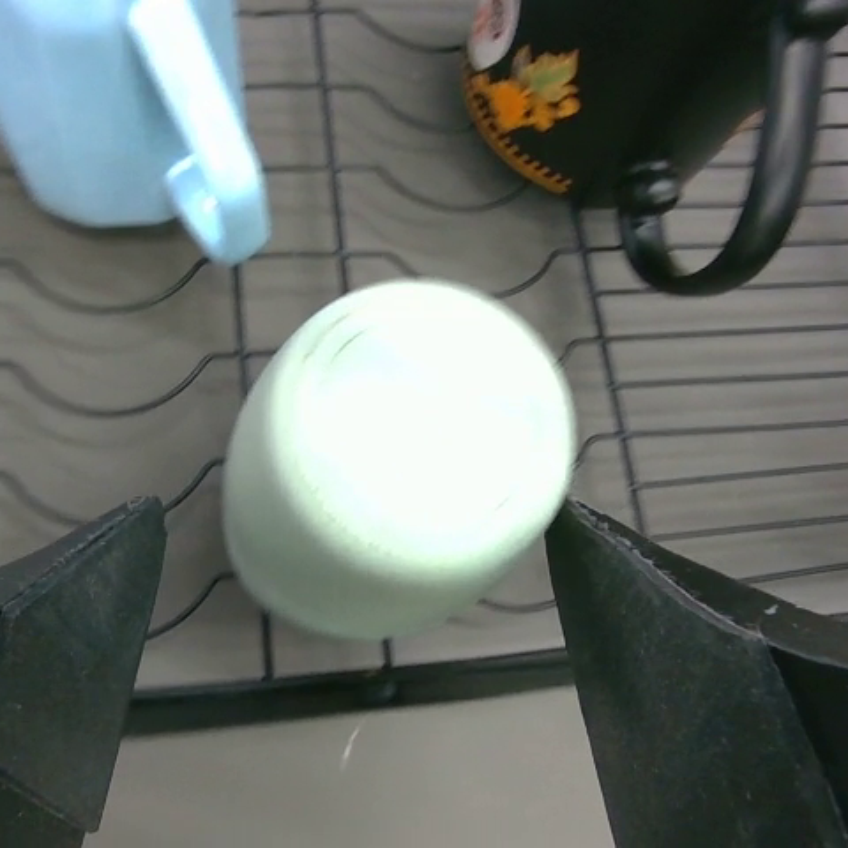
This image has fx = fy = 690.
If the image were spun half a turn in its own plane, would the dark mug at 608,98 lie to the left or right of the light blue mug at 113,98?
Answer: left
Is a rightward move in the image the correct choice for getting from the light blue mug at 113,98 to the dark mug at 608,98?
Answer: yes
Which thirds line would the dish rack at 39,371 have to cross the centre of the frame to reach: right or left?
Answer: right
